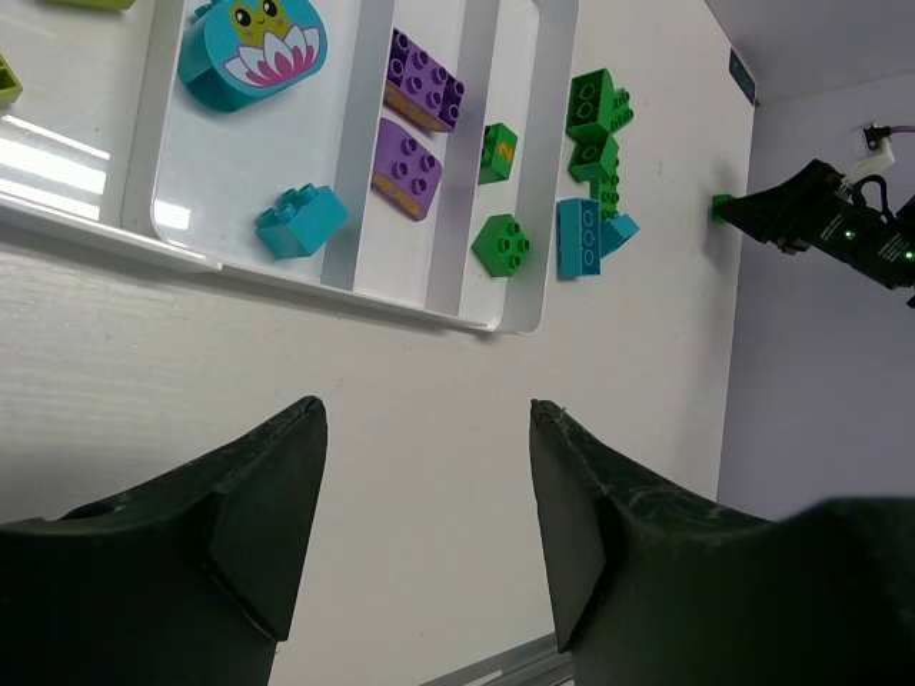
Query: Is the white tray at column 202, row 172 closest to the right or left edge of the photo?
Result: Left
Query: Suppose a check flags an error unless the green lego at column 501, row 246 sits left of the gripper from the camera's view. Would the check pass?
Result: No
